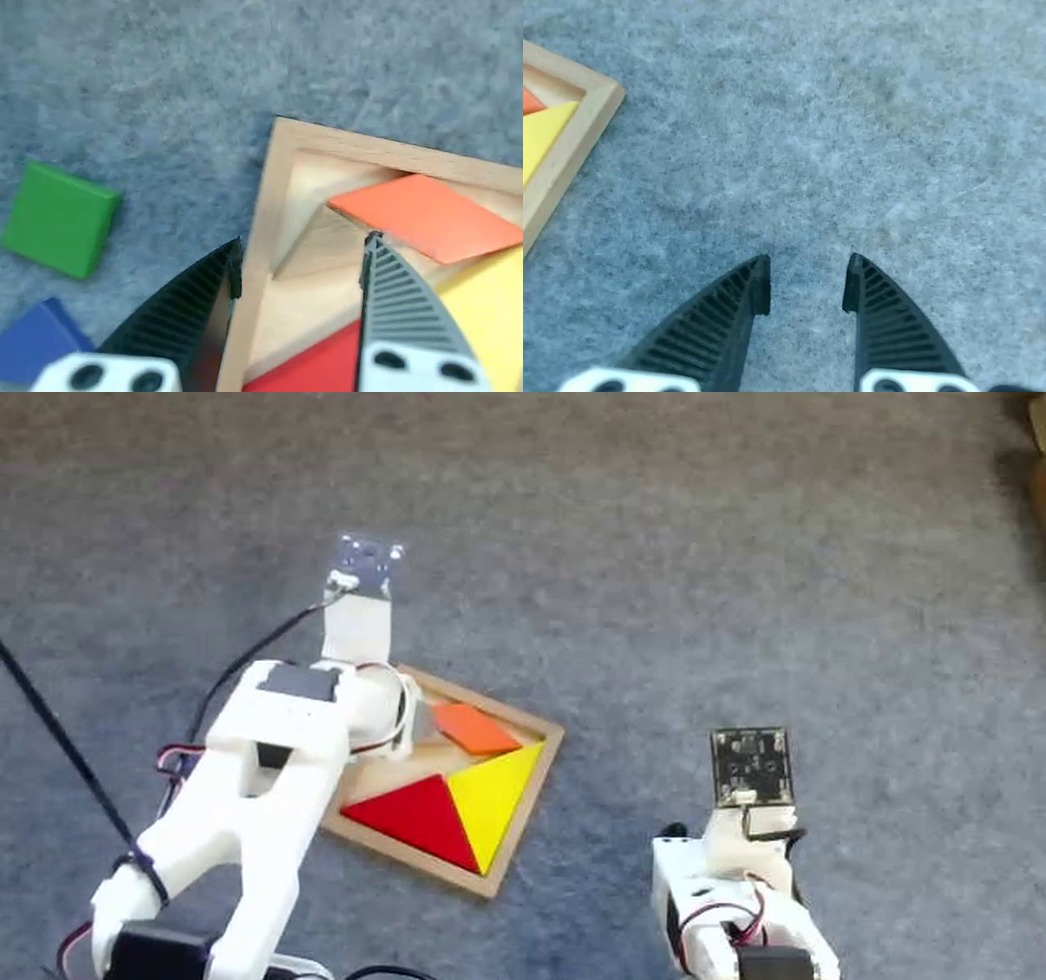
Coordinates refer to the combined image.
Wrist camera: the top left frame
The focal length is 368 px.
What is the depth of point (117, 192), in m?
0.14
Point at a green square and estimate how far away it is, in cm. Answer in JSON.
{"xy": [60, 229], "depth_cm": 13.8}
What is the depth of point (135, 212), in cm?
14.7
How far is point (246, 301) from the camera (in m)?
0.14
